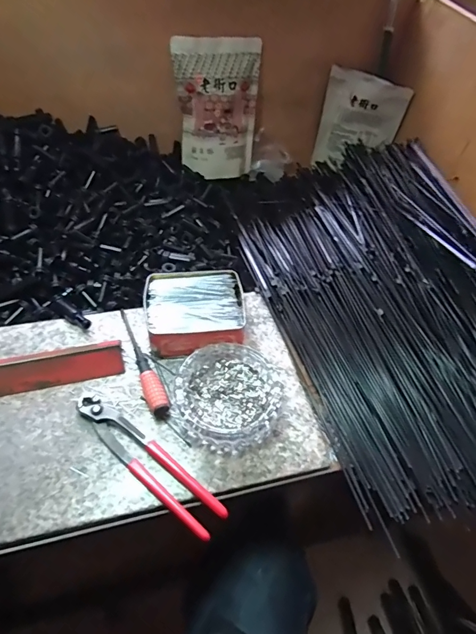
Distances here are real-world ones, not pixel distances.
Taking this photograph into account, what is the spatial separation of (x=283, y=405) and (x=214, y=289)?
0.177m

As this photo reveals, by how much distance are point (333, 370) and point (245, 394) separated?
124 mm

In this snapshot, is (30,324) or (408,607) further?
(408,607)

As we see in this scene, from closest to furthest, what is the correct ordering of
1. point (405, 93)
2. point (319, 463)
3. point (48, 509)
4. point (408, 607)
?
point (48, 509) < point (319, 463) < point (405, 93) < point (408, 607)

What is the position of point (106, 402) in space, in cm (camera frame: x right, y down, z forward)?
(-15.0, 9.8, 47.1)

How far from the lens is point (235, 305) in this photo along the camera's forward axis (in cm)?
54.7

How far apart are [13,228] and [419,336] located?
576 millimetres

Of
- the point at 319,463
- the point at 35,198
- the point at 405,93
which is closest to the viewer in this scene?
the point at 319,463

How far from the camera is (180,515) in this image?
0.409 m

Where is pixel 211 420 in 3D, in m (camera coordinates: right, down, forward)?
(-0.029, 0.116, 0.461)

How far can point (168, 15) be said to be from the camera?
2.097 ft

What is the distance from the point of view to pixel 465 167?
63.1cm

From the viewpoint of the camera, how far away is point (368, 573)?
1062 mm

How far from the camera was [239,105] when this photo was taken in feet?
2.317

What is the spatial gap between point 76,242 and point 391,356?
18.14 inches

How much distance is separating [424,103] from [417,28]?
125mm

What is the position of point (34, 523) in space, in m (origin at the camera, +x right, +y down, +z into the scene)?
(-0.196, 0.199, 0.397)

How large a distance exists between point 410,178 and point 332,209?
131 mm

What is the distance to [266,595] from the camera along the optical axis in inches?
18.54

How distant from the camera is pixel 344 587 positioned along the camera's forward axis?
1061mm

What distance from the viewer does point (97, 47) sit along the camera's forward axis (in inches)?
25.36

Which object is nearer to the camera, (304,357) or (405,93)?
(304,357)

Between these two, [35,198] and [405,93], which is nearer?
[35,198]
